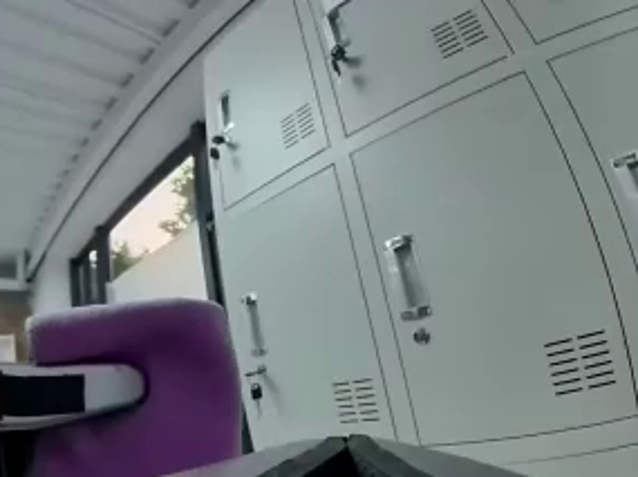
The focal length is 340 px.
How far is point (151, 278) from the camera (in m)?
2.23
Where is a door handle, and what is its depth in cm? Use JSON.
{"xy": [404, 263], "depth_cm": 42.9}
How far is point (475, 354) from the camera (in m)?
0.37
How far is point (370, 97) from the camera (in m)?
0.47
